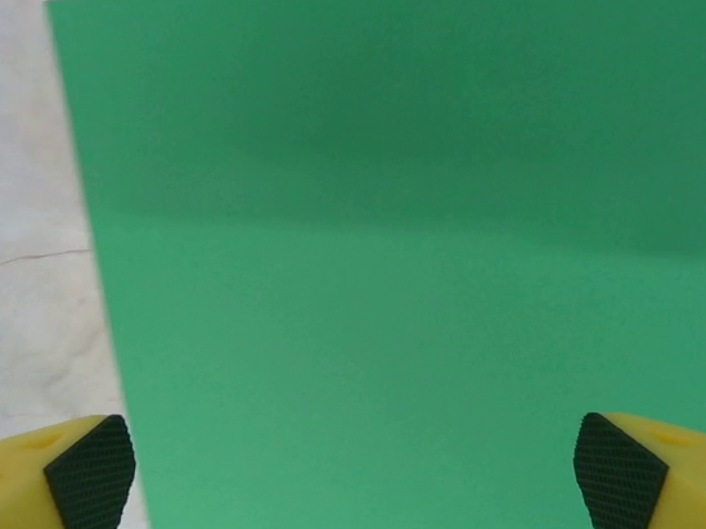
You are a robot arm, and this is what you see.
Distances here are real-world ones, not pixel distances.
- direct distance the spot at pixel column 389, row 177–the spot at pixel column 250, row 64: 4.7 centimeters.
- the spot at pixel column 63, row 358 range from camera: 15.8 centimeters.
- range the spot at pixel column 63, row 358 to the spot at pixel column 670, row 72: 18.8 centimeters.
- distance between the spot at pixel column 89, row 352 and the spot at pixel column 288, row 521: 8.4 centimeters.
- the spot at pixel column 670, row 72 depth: 12.0 centimeters.
